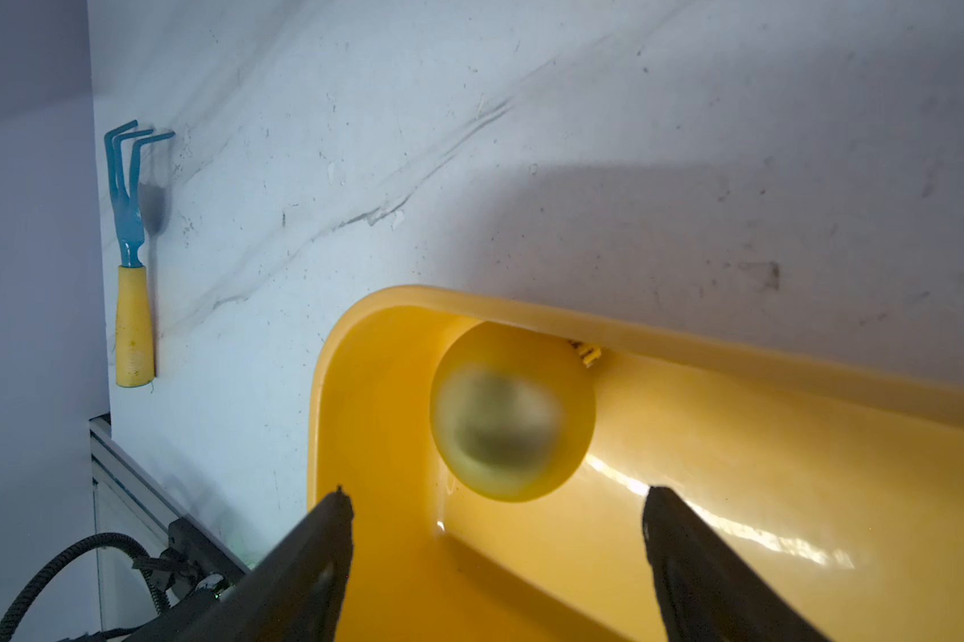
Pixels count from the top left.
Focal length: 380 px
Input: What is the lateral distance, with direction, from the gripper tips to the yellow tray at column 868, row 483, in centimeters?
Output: About 10.9 cm right.
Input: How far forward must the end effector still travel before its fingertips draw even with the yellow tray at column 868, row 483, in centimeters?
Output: About 1.6 cm, forward only.
